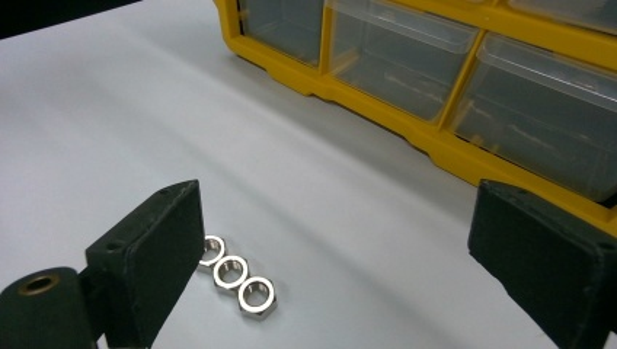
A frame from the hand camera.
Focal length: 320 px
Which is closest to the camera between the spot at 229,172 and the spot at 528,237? spot at 528,237
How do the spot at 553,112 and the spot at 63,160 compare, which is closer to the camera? spot at 553,112
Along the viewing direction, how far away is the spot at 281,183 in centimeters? 24.2
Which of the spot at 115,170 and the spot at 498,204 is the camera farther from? spot at 115,170
